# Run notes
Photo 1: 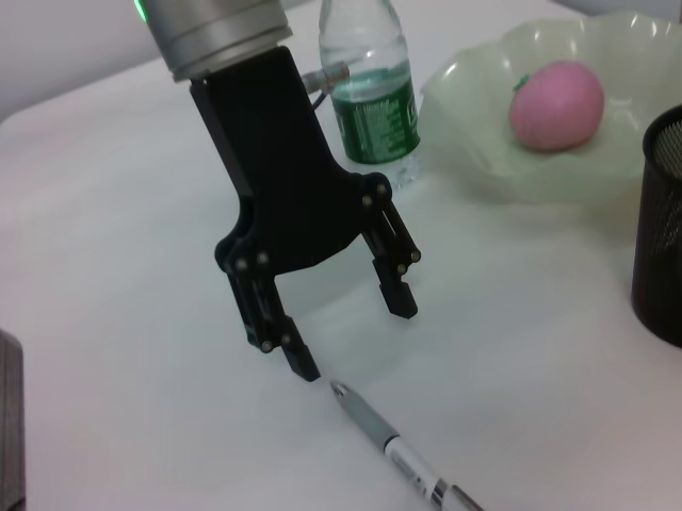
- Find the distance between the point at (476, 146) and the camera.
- 49.8 centimetres
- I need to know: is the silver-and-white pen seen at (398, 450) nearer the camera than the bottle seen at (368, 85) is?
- yes
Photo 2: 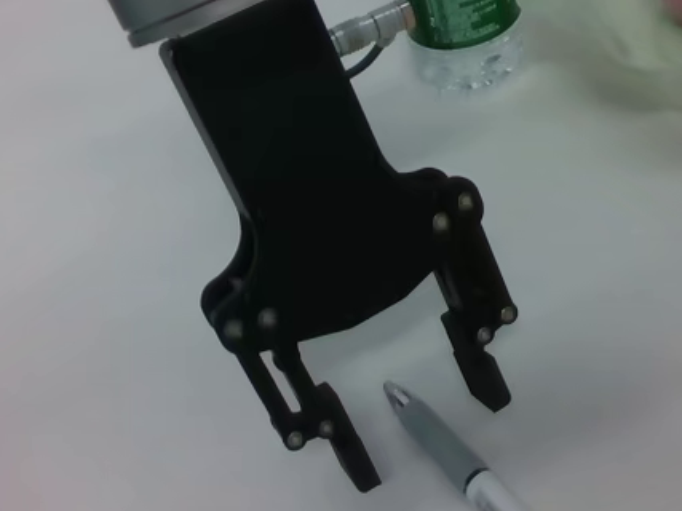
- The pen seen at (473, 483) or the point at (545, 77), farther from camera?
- the point at (545, 77)
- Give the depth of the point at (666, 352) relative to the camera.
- 34.1 centimetres
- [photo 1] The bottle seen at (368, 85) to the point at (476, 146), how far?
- 11.1 centimetres
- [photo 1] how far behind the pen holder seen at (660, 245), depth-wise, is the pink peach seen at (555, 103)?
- 14.1 centimetres
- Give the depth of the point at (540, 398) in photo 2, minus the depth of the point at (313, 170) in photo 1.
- 5.7 centimetres
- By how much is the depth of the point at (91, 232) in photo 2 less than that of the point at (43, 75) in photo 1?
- 32.6 centimetres
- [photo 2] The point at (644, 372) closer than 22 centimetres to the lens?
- no
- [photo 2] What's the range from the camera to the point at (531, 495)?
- 31.6 centimetres
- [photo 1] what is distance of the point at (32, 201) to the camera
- 60.3 centimetres
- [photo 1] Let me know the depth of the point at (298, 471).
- 32.9 centimetres
